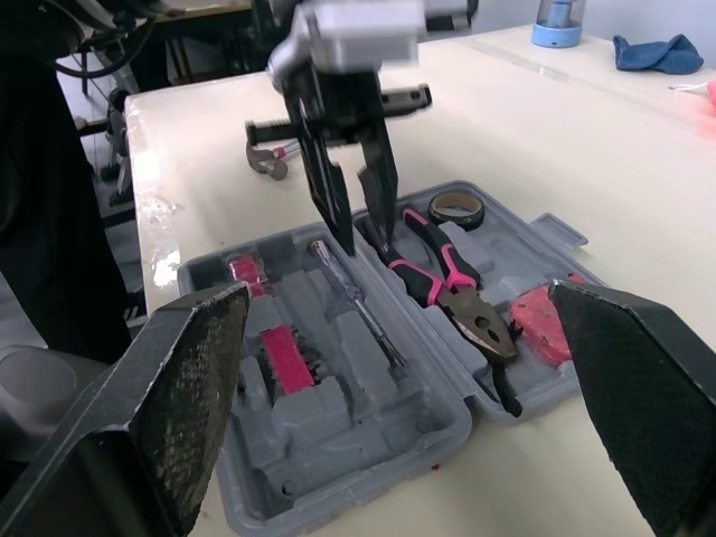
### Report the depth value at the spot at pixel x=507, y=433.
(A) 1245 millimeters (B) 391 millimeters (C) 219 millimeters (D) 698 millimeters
(C)

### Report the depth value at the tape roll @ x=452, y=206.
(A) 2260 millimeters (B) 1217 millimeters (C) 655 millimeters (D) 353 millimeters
(D)

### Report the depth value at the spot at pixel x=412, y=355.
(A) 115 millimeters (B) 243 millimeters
(B)

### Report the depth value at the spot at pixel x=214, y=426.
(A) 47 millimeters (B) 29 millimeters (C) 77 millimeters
(C)

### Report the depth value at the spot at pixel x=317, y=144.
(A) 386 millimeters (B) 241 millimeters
(B)

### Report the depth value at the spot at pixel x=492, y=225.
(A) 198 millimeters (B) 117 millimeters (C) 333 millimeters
(C)

